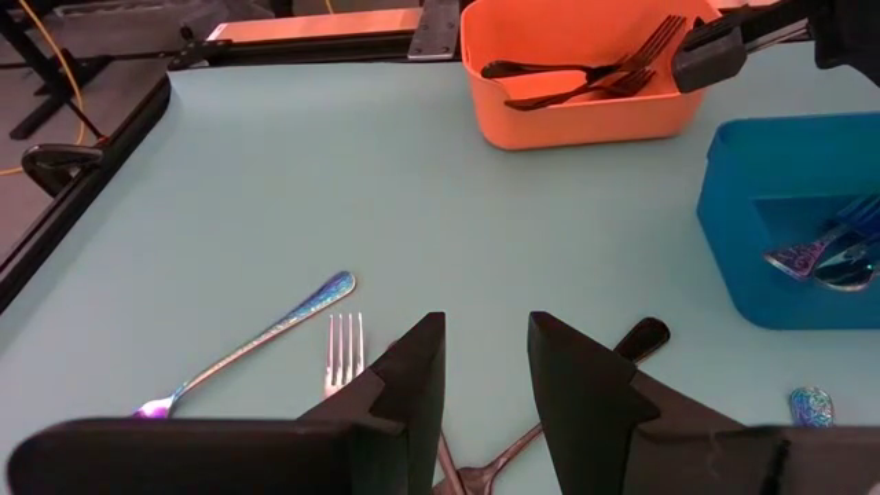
**Question:** To touch the dark fork located at x=634, y=81, would the camera have to travel farther than the silver fork located at x=344, y=348 is from it?
1: no
2: yes
**Answer:** 2

**Question:** If pixel size alone were used to judge real size, would that method overestimate or underestimate the dark fork located at x=634, y=81 relative to the silver fork located at x=344, y=348?
1: underestimate
2: overestimate
**Answer:** 1

**Question:** Seen from behind a backlit sign showing this photo, does the silver fork located at x=344, y=348 appear to the left or right of the dark fork located at x=634, y=81?
1: right
2: left
**Answer:** 1

**Question:** Should a planner that only sees the right half of the picture be able to grasp the dark utensil located at x=646, y=337?
1: no
2: yes
**Answer:** 2

**Question:** Counting pixel columns from the left edge, does the dark utensil located at x=646, y=337 sit in a higher-numbered column than the silver fork located at x=344, y=348?
1: no
2: yes
**Answer:** 2

